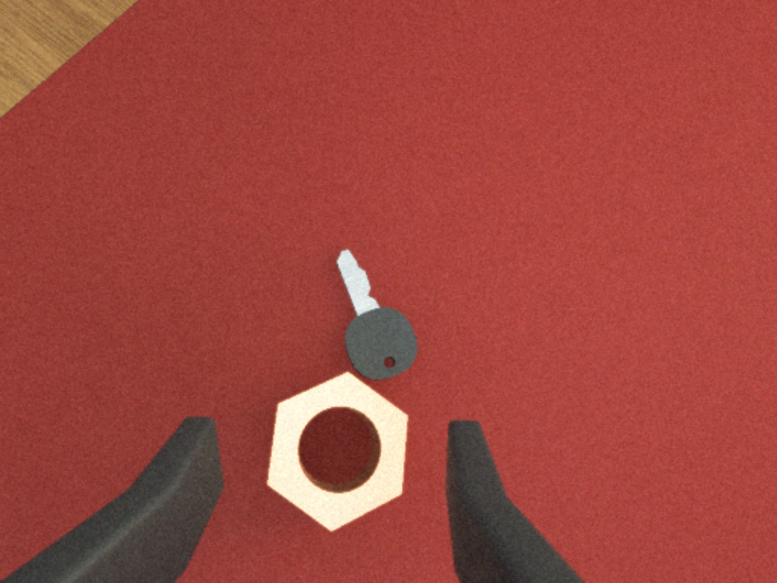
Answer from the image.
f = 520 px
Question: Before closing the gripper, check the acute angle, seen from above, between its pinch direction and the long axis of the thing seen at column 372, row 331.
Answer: 67°.

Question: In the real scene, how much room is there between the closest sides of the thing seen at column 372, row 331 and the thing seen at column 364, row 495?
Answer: 0.4 centimeters.

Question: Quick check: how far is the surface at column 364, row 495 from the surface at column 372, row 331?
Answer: 5.4 centimeters.

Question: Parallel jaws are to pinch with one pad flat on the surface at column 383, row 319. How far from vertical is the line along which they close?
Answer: 0°.

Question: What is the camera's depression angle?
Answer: 74°.

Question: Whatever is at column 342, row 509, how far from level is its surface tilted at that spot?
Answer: 0°.

